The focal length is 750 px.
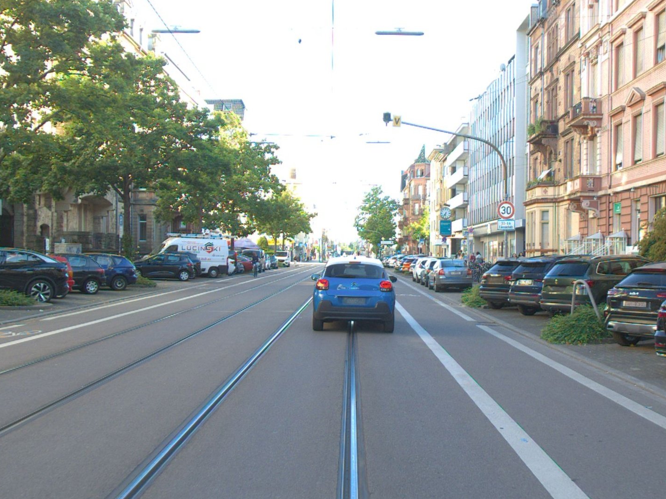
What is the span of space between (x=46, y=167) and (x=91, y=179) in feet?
12.1

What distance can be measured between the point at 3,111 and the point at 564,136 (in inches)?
1289

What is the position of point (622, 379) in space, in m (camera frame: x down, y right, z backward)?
(1.71, 4.00, -10.14)

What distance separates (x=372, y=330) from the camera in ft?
51.5

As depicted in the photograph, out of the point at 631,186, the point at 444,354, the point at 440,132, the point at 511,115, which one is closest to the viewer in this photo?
the point at 444,354

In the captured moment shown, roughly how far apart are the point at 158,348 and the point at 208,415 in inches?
211

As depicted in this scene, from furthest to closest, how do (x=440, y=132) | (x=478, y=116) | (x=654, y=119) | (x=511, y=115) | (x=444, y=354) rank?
(x=478, y=116), (x=511, y=115), (x=654, y=119), (x=440, y=132), (x=444, y=354)

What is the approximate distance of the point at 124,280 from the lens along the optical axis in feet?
105

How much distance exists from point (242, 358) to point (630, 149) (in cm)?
2794

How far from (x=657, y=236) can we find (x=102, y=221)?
36.9m

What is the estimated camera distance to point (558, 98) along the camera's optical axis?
1822 inches

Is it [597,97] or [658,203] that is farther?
[597,97]

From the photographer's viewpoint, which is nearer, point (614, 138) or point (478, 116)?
point (614, 138)

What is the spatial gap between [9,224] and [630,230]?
31.5 meters

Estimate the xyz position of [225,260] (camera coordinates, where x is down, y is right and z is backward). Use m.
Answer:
(0.70, -6.95, -49.36)

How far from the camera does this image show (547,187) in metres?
46.1

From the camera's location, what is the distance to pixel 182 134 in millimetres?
33438

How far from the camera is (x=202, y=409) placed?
298 inches

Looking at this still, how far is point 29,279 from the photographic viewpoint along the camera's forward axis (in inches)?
923

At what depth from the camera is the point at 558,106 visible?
46379mm

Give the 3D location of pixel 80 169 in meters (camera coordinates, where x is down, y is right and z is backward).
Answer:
(-3.24, -10.78, -32.90)

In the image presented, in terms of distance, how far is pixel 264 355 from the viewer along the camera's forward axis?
11.7 m

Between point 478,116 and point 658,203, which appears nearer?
point 658,203
